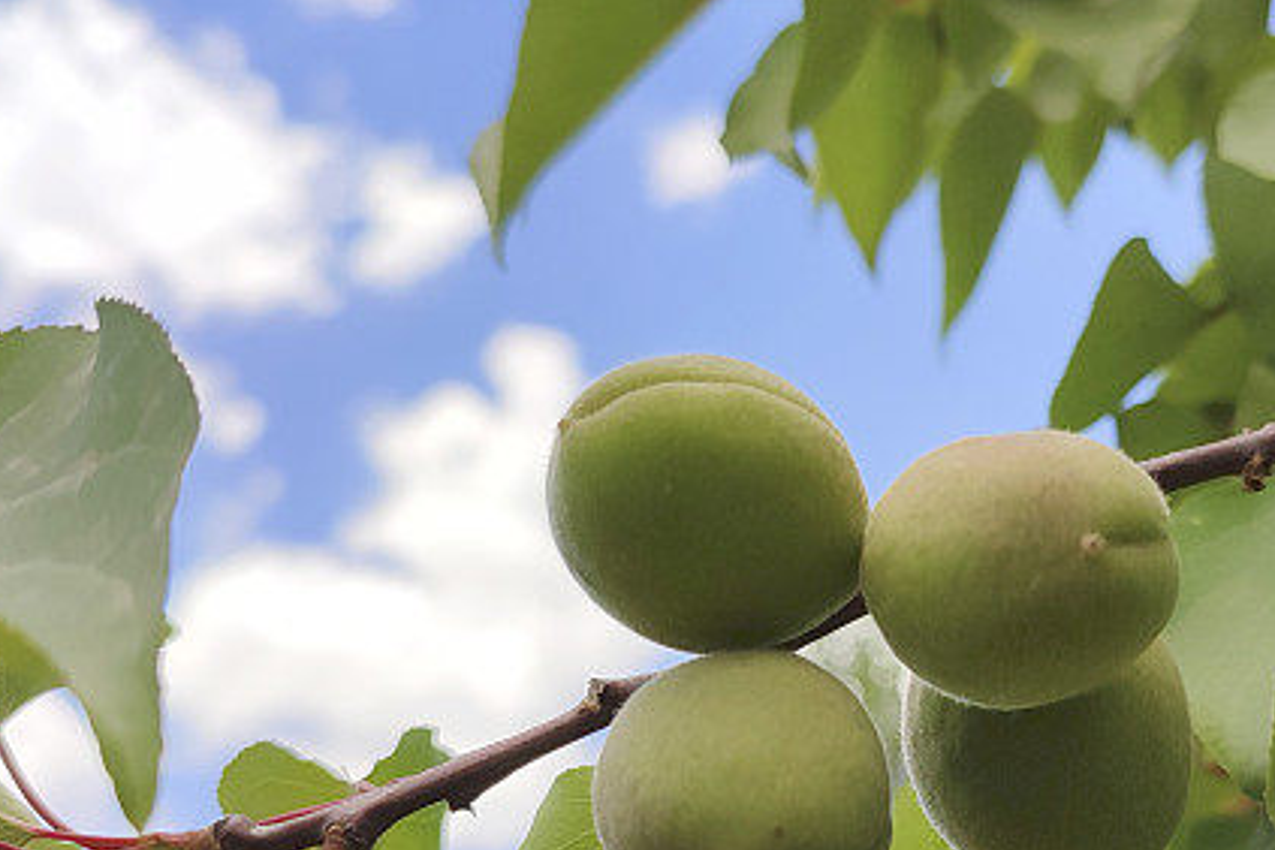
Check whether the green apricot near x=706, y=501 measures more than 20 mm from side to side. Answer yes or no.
yes
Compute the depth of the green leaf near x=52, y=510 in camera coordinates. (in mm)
273 mm
